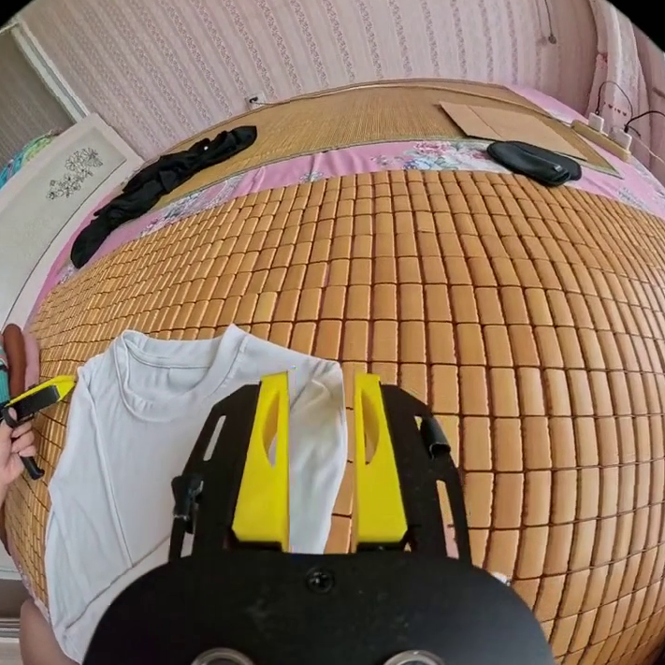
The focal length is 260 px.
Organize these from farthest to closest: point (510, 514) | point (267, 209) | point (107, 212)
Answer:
point (107, 212) → point (267, 209) → point (510, 514)

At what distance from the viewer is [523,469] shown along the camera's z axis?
158 millimetres

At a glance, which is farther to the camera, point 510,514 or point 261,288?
point 261,288

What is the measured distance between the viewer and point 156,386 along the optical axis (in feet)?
0.874

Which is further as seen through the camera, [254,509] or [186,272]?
[186,272]

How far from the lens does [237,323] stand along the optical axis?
0.294 meters

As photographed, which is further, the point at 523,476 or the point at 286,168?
the point at 286,168

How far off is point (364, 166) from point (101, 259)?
0.726 meters

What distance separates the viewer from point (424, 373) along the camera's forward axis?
0.219 metres

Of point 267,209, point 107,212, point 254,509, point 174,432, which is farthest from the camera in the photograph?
point 107,212

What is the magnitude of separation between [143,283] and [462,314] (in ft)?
1.665

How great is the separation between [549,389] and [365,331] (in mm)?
180

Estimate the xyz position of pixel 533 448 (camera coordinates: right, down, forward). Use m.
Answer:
(0.165, 0.085, 0.164)

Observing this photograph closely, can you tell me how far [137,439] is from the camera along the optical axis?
236mm

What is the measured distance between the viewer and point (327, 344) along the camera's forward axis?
25.4cm

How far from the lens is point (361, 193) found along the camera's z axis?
38.2 centimetres

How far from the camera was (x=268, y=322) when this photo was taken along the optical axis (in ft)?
0.936

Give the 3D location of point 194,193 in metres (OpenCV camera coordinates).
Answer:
(-0.342, -0.369, 0.578)

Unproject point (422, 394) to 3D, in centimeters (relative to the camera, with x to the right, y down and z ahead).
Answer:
(7.6, 5.0, 21.0)

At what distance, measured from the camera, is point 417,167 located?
409 millimetres

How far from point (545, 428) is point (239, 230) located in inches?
18.44

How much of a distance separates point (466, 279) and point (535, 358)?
0.107 metres

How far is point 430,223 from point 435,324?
0.156 metres
